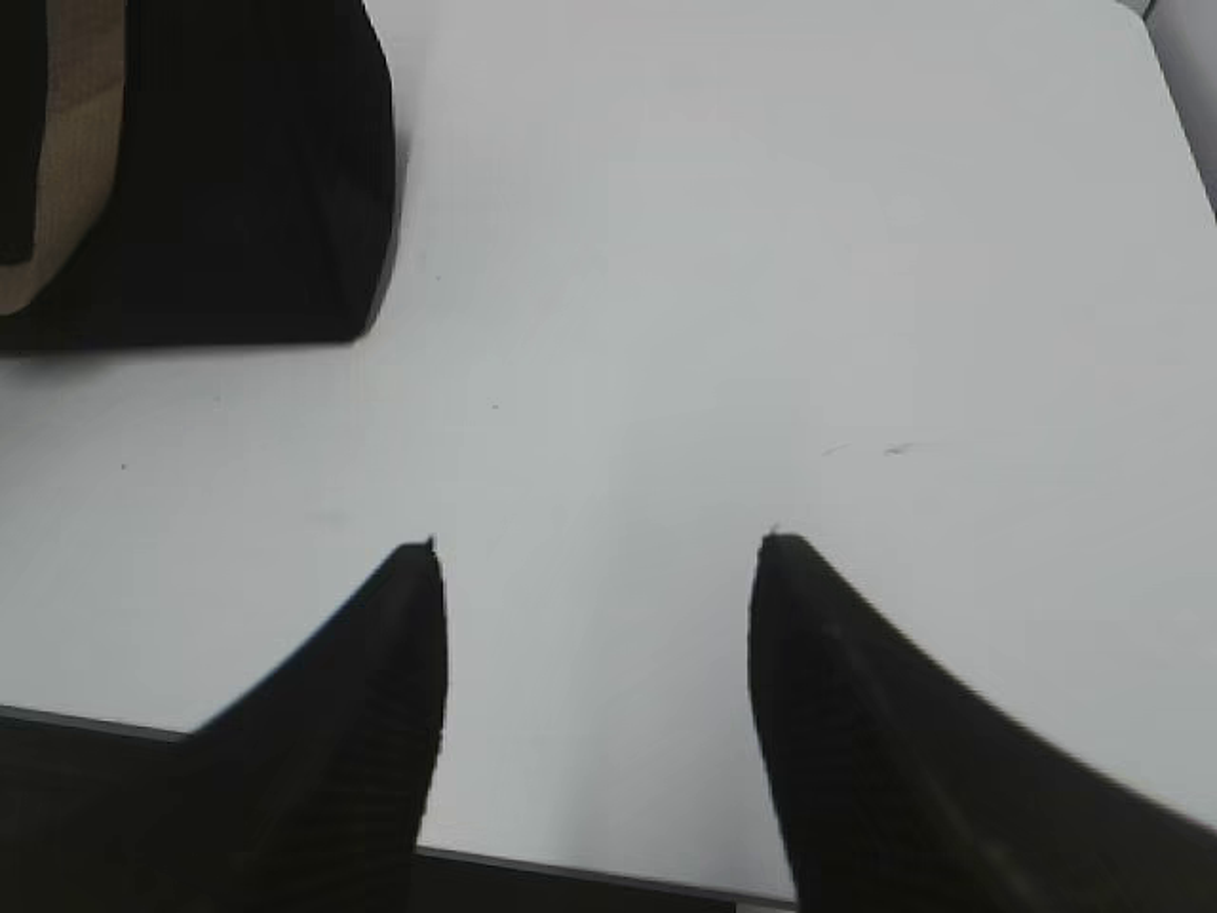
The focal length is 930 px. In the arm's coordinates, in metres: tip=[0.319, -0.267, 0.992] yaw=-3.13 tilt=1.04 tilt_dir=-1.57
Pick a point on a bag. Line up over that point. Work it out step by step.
Bag: at (200, 151)
Going straight down, the gripper lands at: (579, 894)
Error right in the image ~ -0.140 m
Error up in the image ~ 0.233 m
Image right, in the arm's axes = (cos(yaw), sin(yaw)) = (cos(-3.13), sin(-3.13)) = (-1.000, -0.012)
Image up, in the arm's axes = (-sin(yaw), cos(yaw)) = (0.012, -1.000)
Move = error right * image right + error up * image up = -0.140 * (-1.000, -0.012) + 0.233 * (0.012, -1.000) = (0.143, -0.231) m
New position = tip + move = (0.319, -0.267) + (0.143, -0.231) = (0.462, -0.498) m
Distance to move = sqrt(0.143**2 + (-0.231)**2) = 0.272 m
Lined up to begin with (within 0.02 m)? 0.272 >= 0.02, so no
